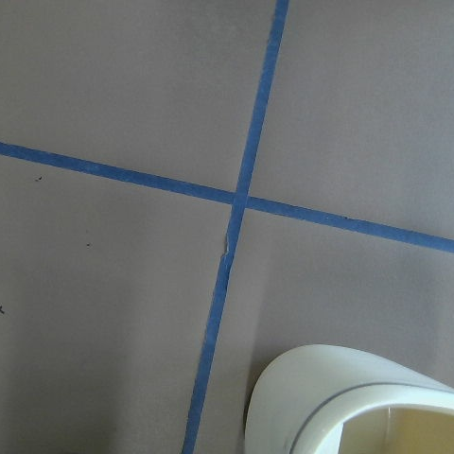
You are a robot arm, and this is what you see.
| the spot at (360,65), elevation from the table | 0 centimeters |
